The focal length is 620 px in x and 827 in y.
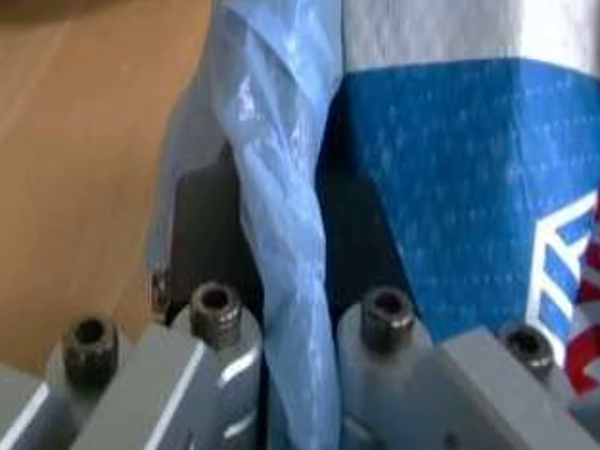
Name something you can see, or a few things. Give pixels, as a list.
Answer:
- blue-white can (468, 133)

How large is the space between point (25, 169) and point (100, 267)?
9.6 centimetres

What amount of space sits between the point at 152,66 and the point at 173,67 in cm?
2.1

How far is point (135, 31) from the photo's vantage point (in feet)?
1.987

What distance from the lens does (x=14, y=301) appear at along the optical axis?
1.543 feet

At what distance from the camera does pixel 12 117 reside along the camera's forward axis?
529 mm

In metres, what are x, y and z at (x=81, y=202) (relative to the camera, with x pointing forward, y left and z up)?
(0.520, 0.188, 0.014)

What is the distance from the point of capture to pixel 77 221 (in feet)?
1.678

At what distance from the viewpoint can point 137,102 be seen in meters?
0.574

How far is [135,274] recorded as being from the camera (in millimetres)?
511

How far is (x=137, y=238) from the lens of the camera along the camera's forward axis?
525mm

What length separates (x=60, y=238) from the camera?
1.648 feet

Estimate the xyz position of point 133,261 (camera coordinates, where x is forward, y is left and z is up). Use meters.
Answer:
(0.514, 0.140, -0.023)

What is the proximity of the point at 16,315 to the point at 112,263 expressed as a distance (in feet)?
0.268
